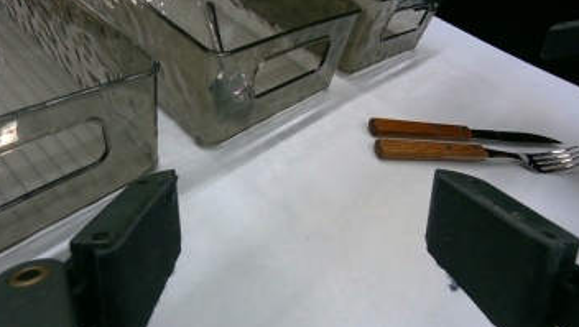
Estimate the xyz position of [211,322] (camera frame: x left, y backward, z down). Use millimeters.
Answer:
(38, -173, 78)

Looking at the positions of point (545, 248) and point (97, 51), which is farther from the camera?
point (97, 51)

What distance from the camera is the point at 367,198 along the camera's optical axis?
0.255 m

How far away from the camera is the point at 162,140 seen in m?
0.245

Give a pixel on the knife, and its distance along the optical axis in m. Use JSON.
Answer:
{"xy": [421, 128], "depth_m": 0.313}

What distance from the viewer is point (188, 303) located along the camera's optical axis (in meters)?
0.177

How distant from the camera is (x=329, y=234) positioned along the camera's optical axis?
22.6cm

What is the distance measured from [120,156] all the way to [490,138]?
1.026 ft

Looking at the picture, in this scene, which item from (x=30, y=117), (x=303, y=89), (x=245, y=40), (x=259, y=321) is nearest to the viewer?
(x=30, y=117)

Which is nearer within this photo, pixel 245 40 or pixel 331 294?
pixel 331 294

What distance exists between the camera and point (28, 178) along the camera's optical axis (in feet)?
0.650

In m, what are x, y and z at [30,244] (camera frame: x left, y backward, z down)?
(0.132, -0.176, 0.041)

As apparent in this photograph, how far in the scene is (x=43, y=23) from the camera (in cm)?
25.1

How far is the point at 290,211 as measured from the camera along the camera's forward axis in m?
0.231

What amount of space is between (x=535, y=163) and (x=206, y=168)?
0.951 feet

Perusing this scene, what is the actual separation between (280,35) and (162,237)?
17.2 cm

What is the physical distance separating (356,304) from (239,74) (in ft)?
0.494

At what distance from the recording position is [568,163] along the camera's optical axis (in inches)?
13.54
